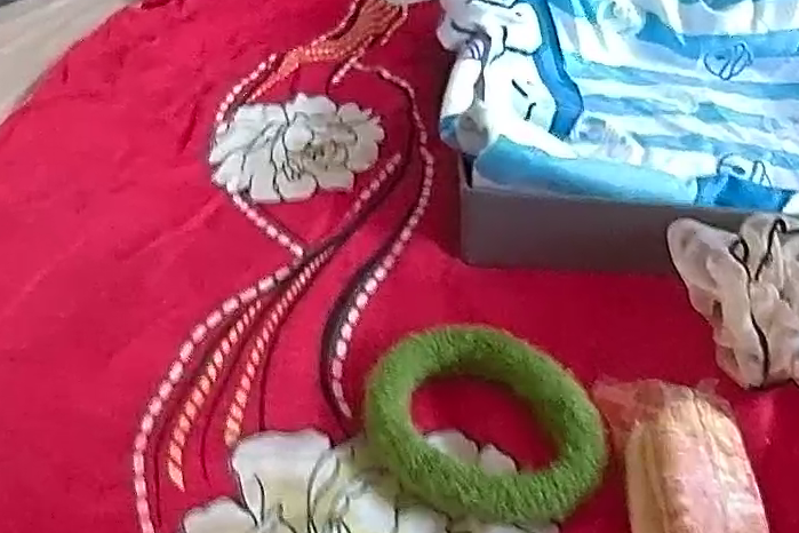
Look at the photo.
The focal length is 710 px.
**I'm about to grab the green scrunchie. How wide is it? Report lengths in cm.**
approximately 8.3 cm

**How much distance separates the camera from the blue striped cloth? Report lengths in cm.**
approximately 41.8 cm

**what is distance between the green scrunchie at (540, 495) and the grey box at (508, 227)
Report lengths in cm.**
approximately 12.1 cm

